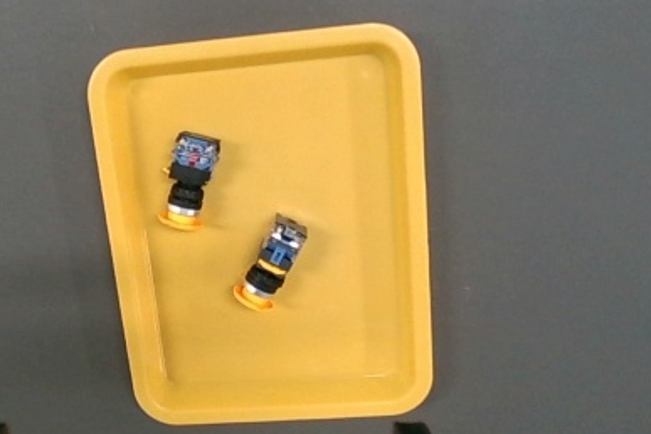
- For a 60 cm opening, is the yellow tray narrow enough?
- Yes
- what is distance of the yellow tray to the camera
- 54.1 cm
